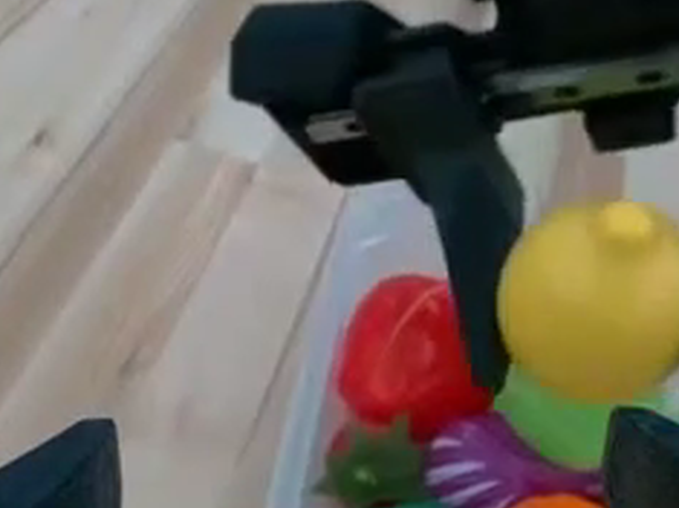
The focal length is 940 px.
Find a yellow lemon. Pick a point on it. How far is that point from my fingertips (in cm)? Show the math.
Where the fingertips would meet: pixel (359, 456), depth ≈ 11.0 cm
Yellow lemon: pixel (605, 298), depth ≈ 19.5 cm
Ahead = object depth − fingertip depth = 19.5 − 11.0 = 8.5 cm
Right of the fingertips ≈ 5.9 cm
Down from the fingertips ≈ -1.8 cm
Total distance = √(ahead² + right² + down²) = √(8.5² + 5.9² + (-1.8)²) = 10.5 cm
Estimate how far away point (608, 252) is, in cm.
19.6
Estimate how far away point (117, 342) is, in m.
0.370
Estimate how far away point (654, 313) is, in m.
0.192
